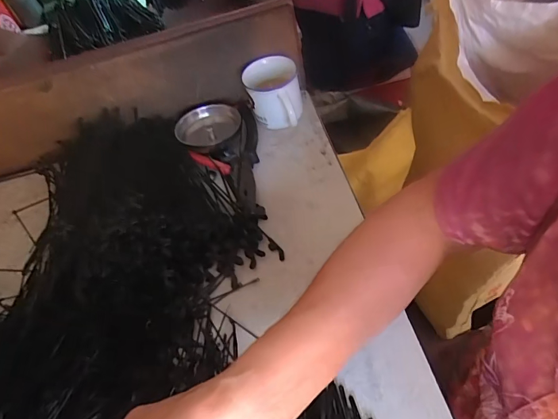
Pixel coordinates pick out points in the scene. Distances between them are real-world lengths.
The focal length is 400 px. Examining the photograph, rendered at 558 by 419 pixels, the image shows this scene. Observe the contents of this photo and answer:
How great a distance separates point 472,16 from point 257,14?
499mm

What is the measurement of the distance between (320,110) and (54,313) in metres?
0.565

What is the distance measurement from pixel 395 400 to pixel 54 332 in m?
0.283

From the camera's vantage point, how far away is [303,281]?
1.226 ft

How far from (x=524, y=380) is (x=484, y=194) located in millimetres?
117

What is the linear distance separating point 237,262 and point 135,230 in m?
0.099

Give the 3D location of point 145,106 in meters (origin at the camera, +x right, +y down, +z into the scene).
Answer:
(-0.173, -0.134, 0.536)

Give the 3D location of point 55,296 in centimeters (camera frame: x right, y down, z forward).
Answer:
(-19.8, 7.7, 37.1)

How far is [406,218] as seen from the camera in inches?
12.33

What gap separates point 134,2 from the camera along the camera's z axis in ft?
2.785

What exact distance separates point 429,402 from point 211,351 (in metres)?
0.179

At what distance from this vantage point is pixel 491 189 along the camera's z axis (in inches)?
10.20

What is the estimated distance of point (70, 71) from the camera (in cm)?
48.3

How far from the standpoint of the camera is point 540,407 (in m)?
0.220

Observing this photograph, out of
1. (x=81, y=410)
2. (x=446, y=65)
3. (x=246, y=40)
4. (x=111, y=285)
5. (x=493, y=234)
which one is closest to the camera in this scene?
(x=493, y=234)

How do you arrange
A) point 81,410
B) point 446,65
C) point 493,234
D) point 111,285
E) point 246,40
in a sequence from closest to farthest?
point 493,234 < point 81,410 < point 111,285 < point 246,40 < point 446,65

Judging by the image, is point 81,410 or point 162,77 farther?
point 162,77

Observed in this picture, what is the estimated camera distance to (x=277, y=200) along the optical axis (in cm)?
43.5

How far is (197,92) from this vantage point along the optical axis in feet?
1.759

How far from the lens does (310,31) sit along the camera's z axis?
852 mm

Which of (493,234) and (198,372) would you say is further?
(198,372)

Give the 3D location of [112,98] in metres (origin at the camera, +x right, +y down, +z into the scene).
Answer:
(-0.208, -0.139, 0.519)

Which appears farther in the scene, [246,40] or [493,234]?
[246,40]
